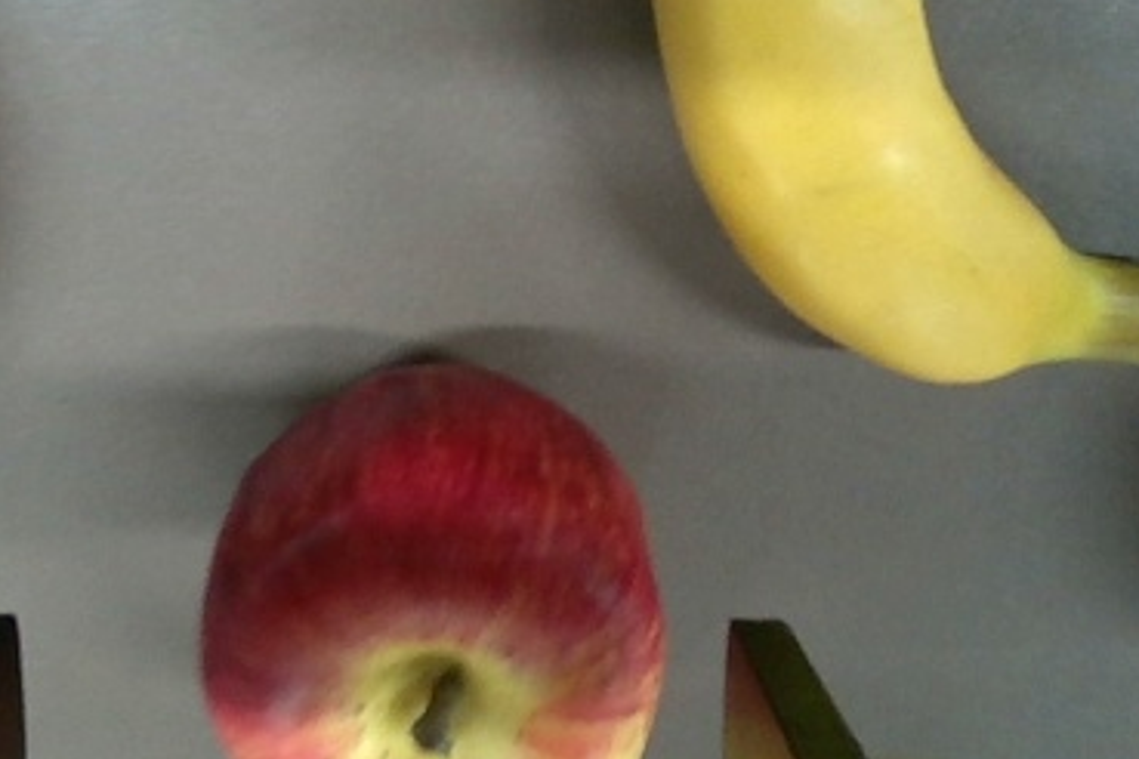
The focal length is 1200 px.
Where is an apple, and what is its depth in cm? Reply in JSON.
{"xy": [433, 612], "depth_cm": 15.9}
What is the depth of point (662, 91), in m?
0.205
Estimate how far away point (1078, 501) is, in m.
0.225
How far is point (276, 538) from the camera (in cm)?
16.7
